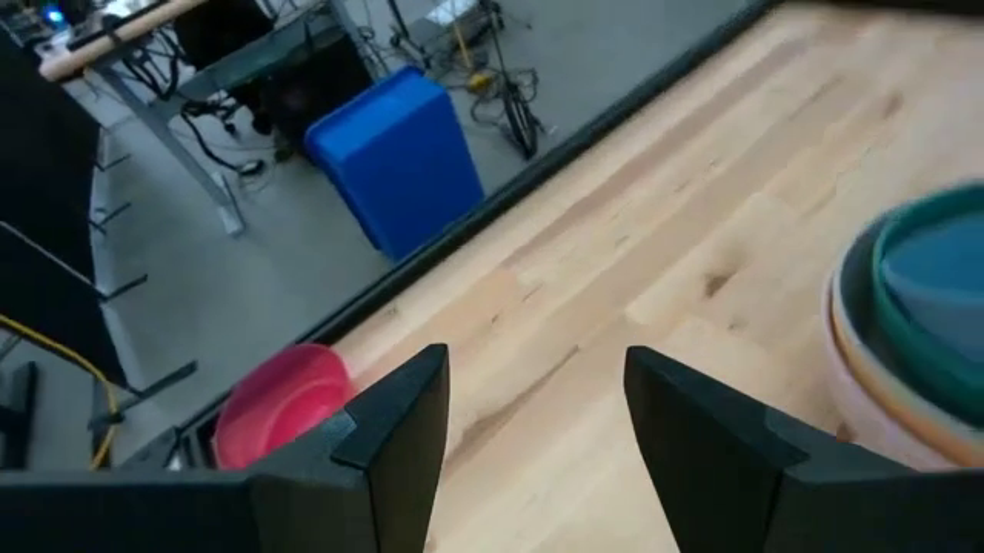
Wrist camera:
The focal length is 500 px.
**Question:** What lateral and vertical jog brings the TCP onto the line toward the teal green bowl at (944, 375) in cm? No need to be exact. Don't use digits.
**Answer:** Right: seventeen centimetres, then down: five centimetres

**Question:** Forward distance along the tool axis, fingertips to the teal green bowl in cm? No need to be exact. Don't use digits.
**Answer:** Eight centimetres

